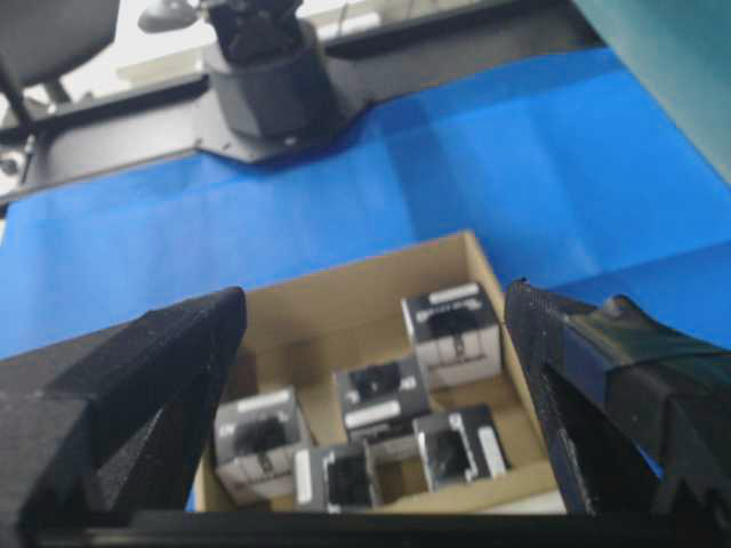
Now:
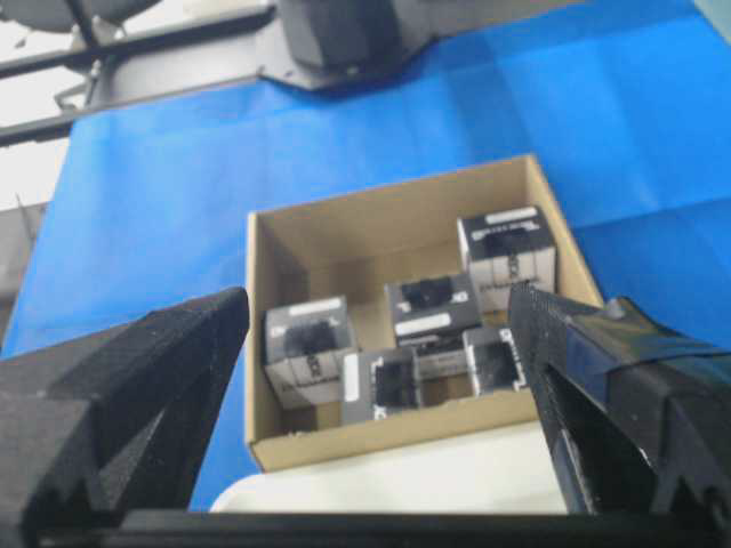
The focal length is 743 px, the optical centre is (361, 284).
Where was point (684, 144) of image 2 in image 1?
[617, 206]
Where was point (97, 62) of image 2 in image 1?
[31, 137]
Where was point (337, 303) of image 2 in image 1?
[285, 395]
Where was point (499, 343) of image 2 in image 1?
[449, 431]
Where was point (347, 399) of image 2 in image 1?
[300, 498]
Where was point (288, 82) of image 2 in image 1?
[226, 155]
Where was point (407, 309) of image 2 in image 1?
[356, 399]
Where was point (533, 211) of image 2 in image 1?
[475, 288]
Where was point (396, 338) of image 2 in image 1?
[347, 430]
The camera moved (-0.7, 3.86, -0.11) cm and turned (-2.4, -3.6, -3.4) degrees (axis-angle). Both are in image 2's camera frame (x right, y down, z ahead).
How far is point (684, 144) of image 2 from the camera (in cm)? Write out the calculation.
Same point in image 1: (617, 206)
Lens distortion: small
Without the rotation = (617, 206) rotated by (2.4, 3.6, 3.4) degrees = (677, 189)
Shift in y = 189 - 144 = 45 px
Pixels from centre = 189 - 284 = -95 px
Depth = (focal length * move down - pixels from centre * move ahead) / shift = (743 * 3.86 - (-95) * (-0.11)) / 45 = (2867.98 - 10.45) / 45 = 2857.53 / 45 = 63.5 cm
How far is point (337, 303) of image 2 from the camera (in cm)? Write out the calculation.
Same point in image 1: (285, 395)
Lens distortion: small
Without the rotation = (285, 395) rotated by (2.4, 3.6, 3.4) degrees = (327, 360)
Shift in y = 360 - 303 = 57 px
Pixels from centre = 360 - 284 = 76 px
Depth = (focal length * move down - pixels from centre * move ahead) / shift = (743 * 3.86 - 76 * (-0.11)) / 57 = (2867.98 - (-8.36)) / 57 = 2876.34 / 57 = 50.5 cm
